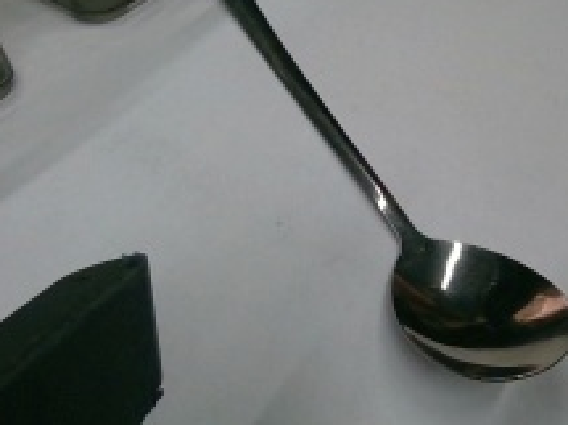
> If I drew a straight line from the point at (96, 413) to the point at (170, 344), how long would it be?
1. 6.4 centimeters
2. 13.9 centimeters
1. 6.4 centimeters
> Report the depth value at the point at (27, 3).
1. 21.9 centimeters
2. 81.0 centimeters
3. 11.4 centimeters
4. 42.2 centimeters
1. 21.9 centimeters
> From the camera, how far is the point at (117, 360)?
1. 13.6 centimeters
2. 7.7 centimeters
2. 7.7 centimeters
> please estimate depth for the point at (96, 413)
1. 4.0 centimeters
2. 7.3 centimeters
2. 7.3 centimeters
> Looking at this photo, what's the depth of the point at (413, 394)?
1. 26.8 centimeters
2. 12.7 centimeters
2. 12.7 centimeters
> For this image, determine the depth of the point at (170, 344).
1. 2.8 centimeters
2. 1.3 centimeters
3. 13.7 centimeters
4. 6.2 centimeters
3. 13.7 centimeters
> please estimate depth for the point at (405, 164)
1. 7.9 centimeters
2. 17.0 centimeters
3. 3.7 centimeters
2. 17.0 centimeters
> depth from camera for the point at (413, 128)
1. 37.1 centimeters
2. 18.0 centimeters
3. 8.7 centimeters
4. 76.5 centimeters
2. 18.0 centimeters
